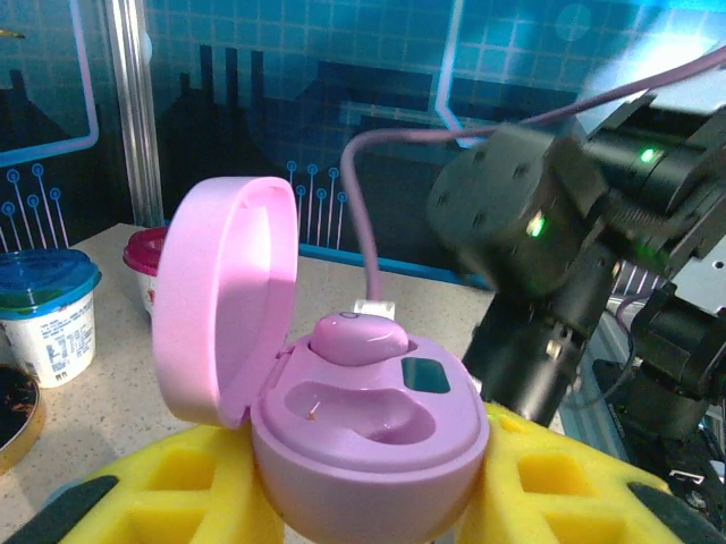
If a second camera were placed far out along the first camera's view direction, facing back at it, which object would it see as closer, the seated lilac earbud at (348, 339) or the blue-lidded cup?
The blue-lidded cup.
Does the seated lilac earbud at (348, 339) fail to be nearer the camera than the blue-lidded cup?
No.
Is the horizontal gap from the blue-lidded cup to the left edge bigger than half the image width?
No.
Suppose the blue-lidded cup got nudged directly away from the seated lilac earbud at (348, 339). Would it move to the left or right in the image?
Left.
